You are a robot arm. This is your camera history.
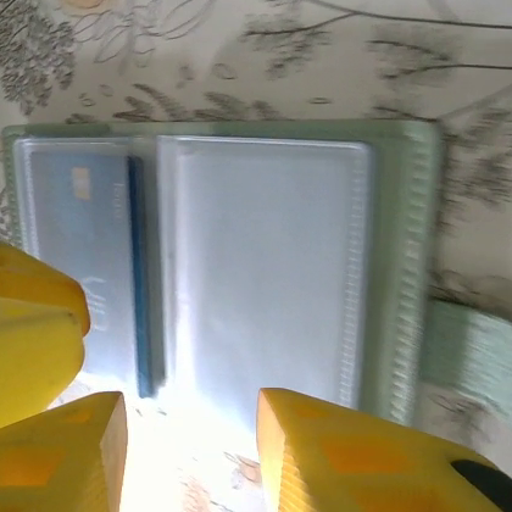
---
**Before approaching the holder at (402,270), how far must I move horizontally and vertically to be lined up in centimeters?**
5.1 centimetres to the right, 1.5 centimetres up

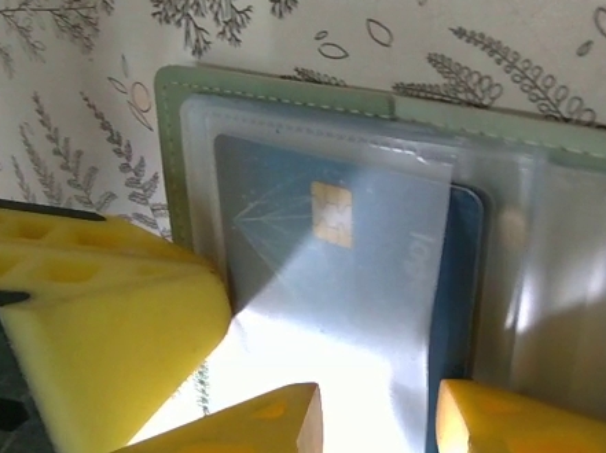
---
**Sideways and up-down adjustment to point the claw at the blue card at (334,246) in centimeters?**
1.0 centimetres to the left, 1.9 centimetres up

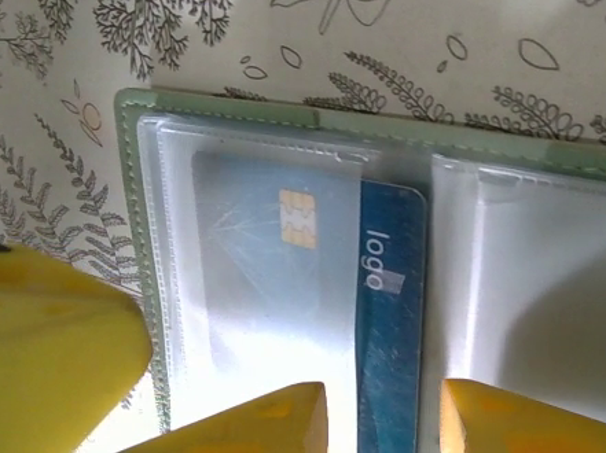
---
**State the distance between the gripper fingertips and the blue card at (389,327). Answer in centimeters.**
~1.6 centimetres

